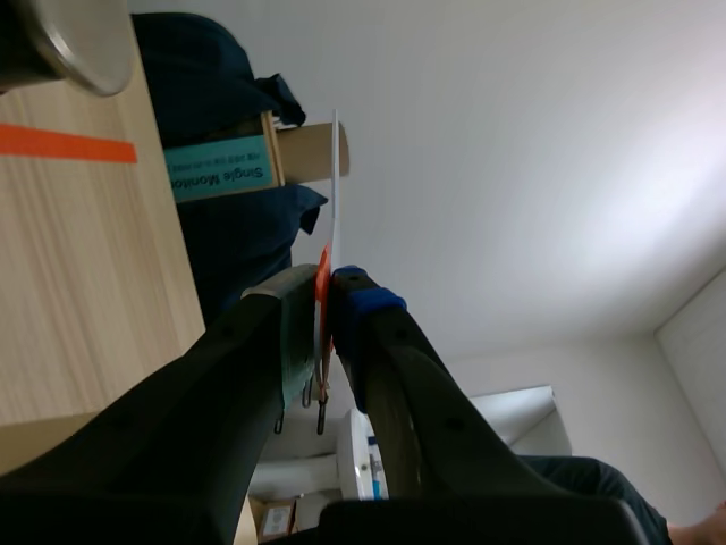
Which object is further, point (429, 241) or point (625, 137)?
point (429, 241)

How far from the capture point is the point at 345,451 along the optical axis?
88.57 inches

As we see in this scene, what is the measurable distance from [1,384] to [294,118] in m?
0.477

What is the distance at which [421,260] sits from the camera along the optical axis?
1764 millimetres

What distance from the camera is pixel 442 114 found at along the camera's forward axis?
1.183 metres

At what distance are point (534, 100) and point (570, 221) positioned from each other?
0.610m

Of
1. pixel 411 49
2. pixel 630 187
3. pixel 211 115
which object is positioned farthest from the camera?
pixel 630 187

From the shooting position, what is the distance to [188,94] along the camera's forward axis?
1.705ft

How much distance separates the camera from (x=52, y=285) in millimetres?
298

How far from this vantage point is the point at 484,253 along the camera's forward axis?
1753 millimetres

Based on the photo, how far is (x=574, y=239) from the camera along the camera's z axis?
171.9 cm

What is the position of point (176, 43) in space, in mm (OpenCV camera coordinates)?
(-242, -282, 548)

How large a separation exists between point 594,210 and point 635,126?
37.1 centimetres

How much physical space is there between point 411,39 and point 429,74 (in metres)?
0.105

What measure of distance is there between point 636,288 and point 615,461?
0.973m

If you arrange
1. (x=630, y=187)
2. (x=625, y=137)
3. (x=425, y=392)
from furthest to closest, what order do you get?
(x=630, y=187) > (x=625, y=137) > (x=425, y=392)

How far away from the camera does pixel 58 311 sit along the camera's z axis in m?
0.300

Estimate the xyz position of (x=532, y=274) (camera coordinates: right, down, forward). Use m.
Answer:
(0.704, 0.018, 1.922)

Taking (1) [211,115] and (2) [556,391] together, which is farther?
(2) [556,391]

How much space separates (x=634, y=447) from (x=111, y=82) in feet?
9.485

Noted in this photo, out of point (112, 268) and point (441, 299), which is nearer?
point (112, 268)

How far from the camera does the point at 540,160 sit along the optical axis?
1360 millimetres

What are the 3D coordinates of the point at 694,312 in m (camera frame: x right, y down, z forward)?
(1.668, 0.220, 2.250)
